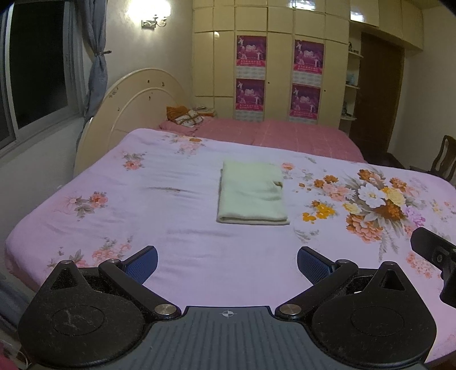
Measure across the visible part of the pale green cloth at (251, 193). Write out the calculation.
True size ≈ 18.4 cm
Endpoints: (219, 191), (282, 195)
Size in pixels = sqrt((282 - 219)^2 + (195 - 191)^2) = 63 px
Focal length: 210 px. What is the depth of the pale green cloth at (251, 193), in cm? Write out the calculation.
Distance = focal length * true size / size in pixels = 210 * 18.4 / 63 = 61.3 cm
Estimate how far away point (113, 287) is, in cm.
7.7
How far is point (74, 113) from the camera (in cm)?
108.0
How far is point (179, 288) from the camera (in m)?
0.38
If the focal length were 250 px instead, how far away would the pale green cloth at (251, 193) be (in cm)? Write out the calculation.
Distance = focal length * true size / size in pixels = 250 * 18.4 / 63 = 73.0 cm
